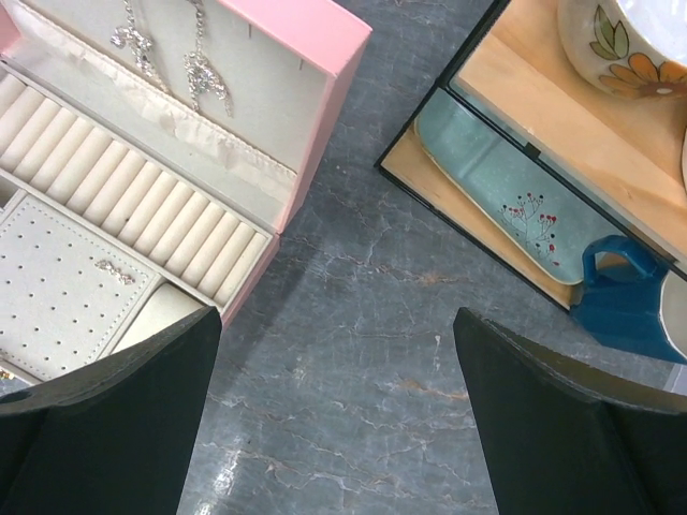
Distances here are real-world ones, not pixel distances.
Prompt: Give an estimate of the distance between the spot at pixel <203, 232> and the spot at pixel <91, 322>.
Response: 3.7 in

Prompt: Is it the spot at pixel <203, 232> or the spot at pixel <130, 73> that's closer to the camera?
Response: The spot at pixel <130, 73>

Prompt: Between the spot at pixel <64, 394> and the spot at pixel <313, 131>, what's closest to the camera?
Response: The spot at pixel <64, 394>

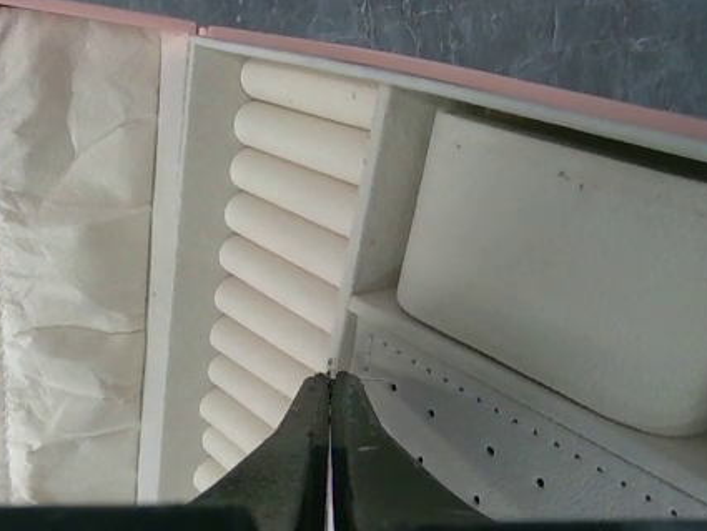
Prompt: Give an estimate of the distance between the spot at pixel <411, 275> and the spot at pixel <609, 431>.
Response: 2.1 in

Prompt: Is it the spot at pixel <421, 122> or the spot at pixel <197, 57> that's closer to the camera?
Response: The spot at pixel <421, 122>

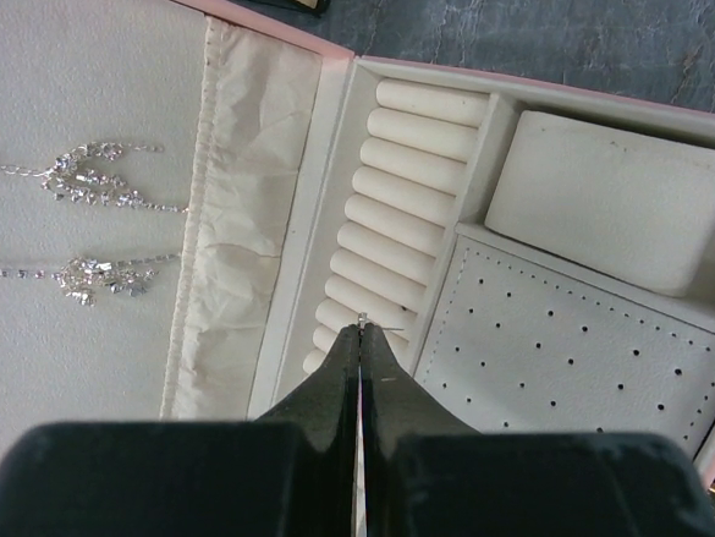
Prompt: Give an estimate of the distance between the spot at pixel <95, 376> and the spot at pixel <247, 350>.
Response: 2.7 in

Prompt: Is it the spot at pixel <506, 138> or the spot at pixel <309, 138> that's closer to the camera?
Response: The spot at pixel <506, 138>

